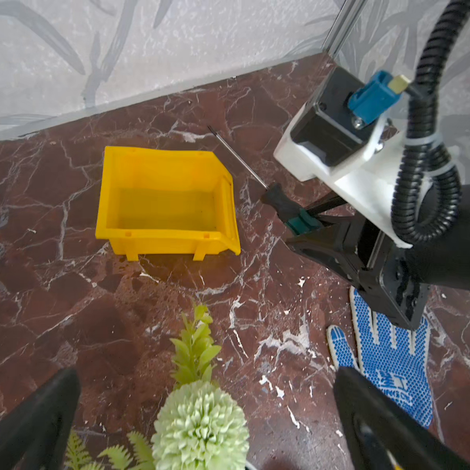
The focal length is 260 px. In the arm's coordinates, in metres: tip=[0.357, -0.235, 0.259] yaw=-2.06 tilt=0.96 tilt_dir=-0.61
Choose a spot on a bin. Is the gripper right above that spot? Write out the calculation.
Bin: at (167, 191)
Where the gripper would land: (179, 379)
Gap right in the image ~ -0.021 m
Gap up in the image ~ 0.241 m
Image right, in the arm's axes = (cos(yaw), sin(yaw)) = (cos(-2.06), sin(-2.06)) = (-0.470, -0.883)
Image up, in the arm's axes = (-sin(yaw), cos(yaw)) = (0.883, -0.470)
Move = gap right * image right + gap up * image up = -0.021 * (-0.470, -0.883) + 0.241 * (0.883, -0.470) = (0.223, -0.095) m
New position = tip + move = (0.357, -0.235) + (0.223, -0.095) = (0.580, -0.330) m
Length of the move = sqrt(0.223**2 + (-0.095)**2) = 0.242 m
Lined up (within 0.02 m)? 0.242 >= 0.02, so no
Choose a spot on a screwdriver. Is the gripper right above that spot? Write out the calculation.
Screwdriver: at (292, 214)
Where the gripper would land: (179, 379)
Gap right in the image ~ 0.100 m
Gap up in the image ~ 0.131 m
Image right, in the arm's axes = (cos(yaw), sin(yaw)) = (cos(-2.06), sin(-2.06)) = (-0.470, -0.883)
Image up, in the arm's axes = (-sin(yaw), cos(yaw)) = (0.883, -0.470)
Move = gap right * image right + gap up * image up = 0.100 * (-0.470, -0.883) + 0.131 * (0.883, -0.470) = (0.069, -0.150) m
New position = tip + move = (0.357, -0.235) + (0.069, -0.150) = (0.426, -0.385) m
Length of the move = sqrt(0.069**2 + (-0.150)**2) = 0.165 m
Lined up (within 0.02 m)? 0.165 >= 0.02, so no
